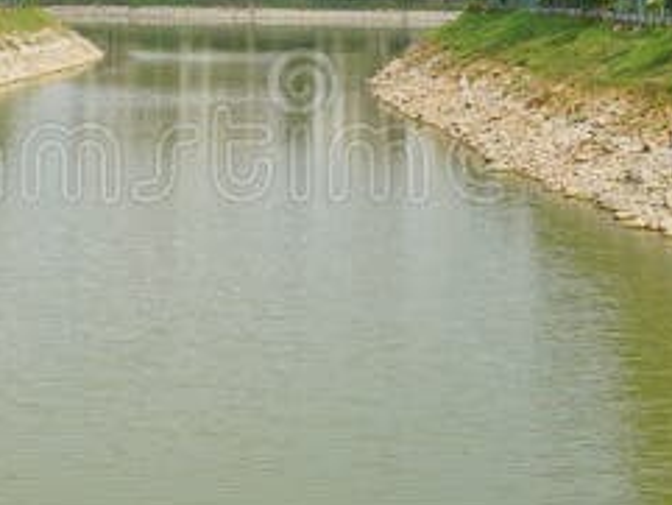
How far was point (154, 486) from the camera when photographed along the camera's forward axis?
1536 centimetres

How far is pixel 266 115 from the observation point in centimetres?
5524

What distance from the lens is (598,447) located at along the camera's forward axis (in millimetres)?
17391

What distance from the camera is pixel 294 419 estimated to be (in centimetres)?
1780

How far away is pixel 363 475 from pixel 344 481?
0.88 ft

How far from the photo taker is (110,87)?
66822 millimetres

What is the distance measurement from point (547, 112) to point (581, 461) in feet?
98.8

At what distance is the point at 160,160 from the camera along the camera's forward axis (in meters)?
41.2

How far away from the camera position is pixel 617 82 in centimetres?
4345

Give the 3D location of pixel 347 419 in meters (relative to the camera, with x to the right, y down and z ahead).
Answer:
(0.09, 1.75, 17.87)

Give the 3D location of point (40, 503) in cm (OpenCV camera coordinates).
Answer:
(-262, 222, 1476)

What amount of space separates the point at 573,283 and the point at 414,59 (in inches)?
1789

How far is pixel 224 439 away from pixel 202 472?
3.64 feet

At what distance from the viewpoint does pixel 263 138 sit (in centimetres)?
4785

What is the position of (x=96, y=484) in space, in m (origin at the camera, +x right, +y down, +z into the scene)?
(-2.21, 2.12, 15.36)

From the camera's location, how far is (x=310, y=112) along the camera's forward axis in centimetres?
5717
